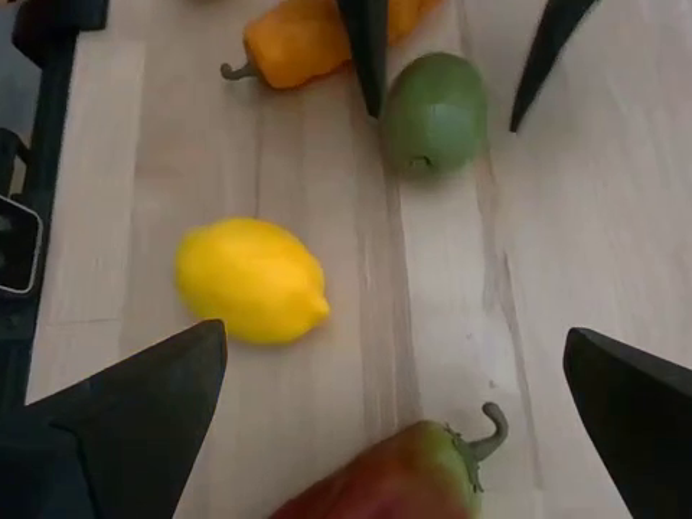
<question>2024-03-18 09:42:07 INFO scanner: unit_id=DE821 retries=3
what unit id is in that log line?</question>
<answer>DE821</answer>
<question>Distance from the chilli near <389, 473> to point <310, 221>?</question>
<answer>12.2 cm</answer>
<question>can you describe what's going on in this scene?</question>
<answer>a camera looks down at a pale wooden surface with a yellow lemon, a round green fruit, an orange pepper and a red and green pepper spread out on it. dark gripper parts poke in from the sides and the top, and there's some black equipment along the left edge.</answer>
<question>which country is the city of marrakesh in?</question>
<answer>marrakesh is in morocco.</answer>
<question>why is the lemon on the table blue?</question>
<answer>it isn't blue, the lemon is yellow.</answer>
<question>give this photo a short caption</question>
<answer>toy-like produce on a wooden table</answer>
